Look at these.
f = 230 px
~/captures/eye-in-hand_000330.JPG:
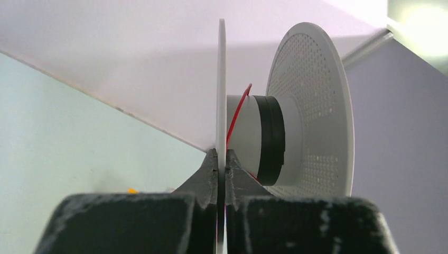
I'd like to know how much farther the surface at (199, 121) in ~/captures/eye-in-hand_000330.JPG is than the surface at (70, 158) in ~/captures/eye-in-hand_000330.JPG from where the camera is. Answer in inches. approx. 17.9 inches
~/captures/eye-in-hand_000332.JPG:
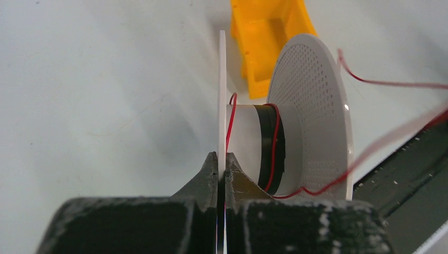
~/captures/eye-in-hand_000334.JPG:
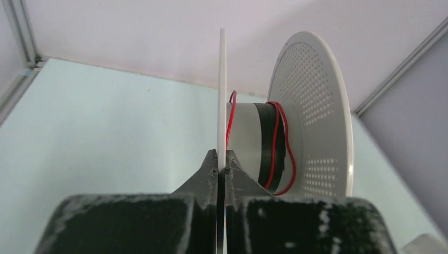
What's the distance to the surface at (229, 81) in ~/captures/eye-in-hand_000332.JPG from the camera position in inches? approx. 16.4 inches
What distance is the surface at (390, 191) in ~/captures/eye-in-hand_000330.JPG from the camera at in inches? approx. 28.6 inches
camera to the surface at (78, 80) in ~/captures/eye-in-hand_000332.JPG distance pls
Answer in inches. approx. 16.2 inches
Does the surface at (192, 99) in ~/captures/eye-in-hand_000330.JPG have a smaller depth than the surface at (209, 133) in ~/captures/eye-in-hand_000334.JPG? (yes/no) no
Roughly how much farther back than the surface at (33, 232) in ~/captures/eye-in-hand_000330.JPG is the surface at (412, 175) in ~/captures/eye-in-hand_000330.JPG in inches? approx. 13.7 inches
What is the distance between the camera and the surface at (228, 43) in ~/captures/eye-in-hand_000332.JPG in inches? approx. 17.2 inches
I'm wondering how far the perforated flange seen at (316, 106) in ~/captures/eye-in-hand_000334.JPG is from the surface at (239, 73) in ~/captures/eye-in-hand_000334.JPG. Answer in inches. approx. 25.1 inches
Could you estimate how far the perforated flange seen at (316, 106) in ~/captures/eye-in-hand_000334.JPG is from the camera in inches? approx. 5.6 inches
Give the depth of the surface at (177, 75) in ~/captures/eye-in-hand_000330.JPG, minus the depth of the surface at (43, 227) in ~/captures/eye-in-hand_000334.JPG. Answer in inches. 14.9 inches
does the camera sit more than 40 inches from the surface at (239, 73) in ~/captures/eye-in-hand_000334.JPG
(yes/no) no
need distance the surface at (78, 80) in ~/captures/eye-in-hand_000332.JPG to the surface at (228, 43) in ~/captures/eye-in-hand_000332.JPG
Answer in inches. approx. 11.2 inches
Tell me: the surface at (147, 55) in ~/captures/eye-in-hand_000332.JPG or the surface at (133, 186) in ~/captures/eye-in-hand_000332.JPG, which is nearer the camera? the surface at (133, 186) in ~/captures/eye-in-hand_000332.JPG
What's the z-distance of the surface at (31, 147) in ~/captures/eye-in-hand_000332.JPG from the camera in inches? approx. 14.9 inches
